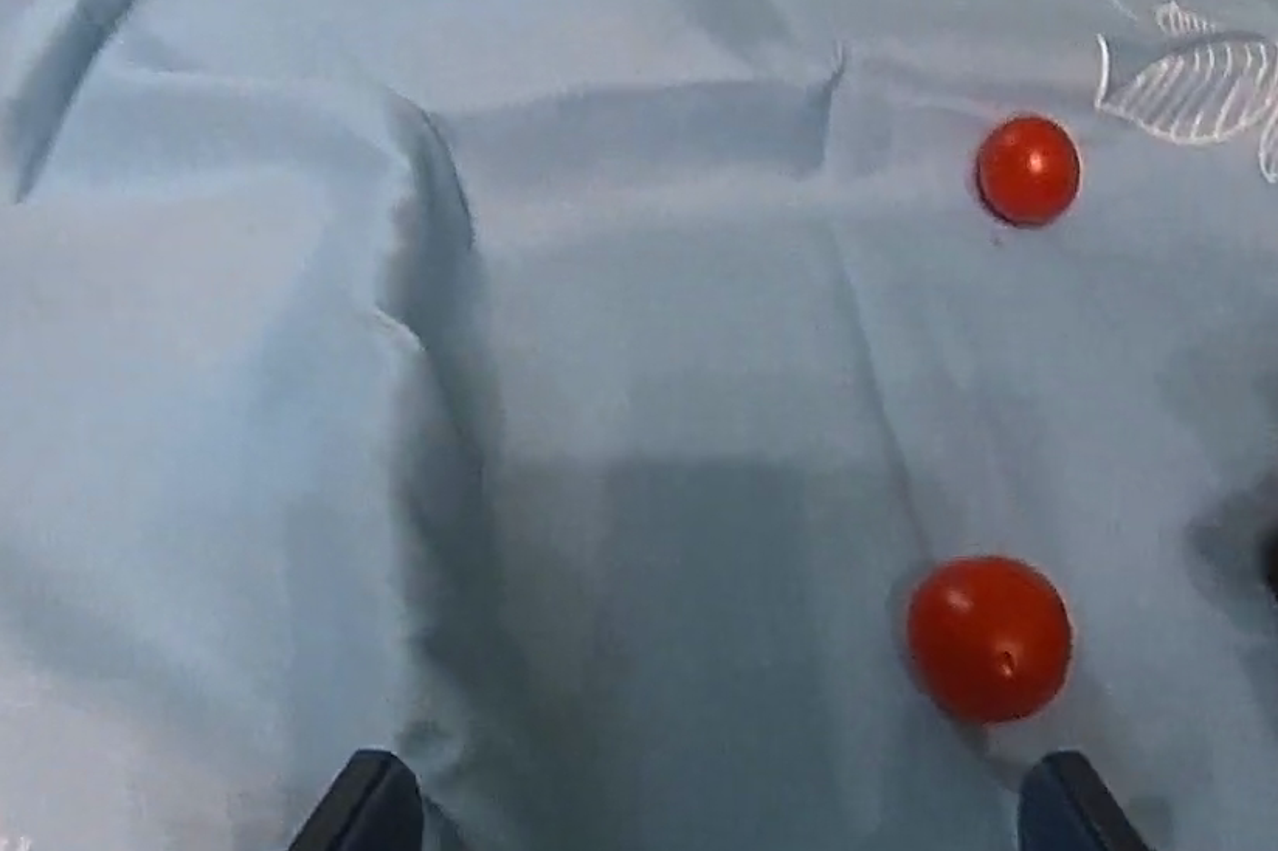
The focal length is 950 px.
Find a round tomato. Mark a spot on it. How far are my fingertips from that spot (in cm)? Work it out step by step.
Where the fingertips would meet: at (734, 765), depth ≈ 13.1 cm
Round tomato: at (988, 634), depth ≈ 15.2 cm
Forward = object depth - fingertip depth = 15.2 - 13.1 = 2.1 cm
Right of the fingertips ≈ 4.2 cm
Down from the fingertips ≈ -1.5 cm
Total distance = √(forward² + right² + down²) = √(2.1² + 4.2² + (-1.5)²) = 4.9 cm
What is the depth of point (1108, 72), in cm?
23.9
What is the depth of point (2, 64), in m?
0.23
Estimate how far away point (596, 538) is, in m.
0.18
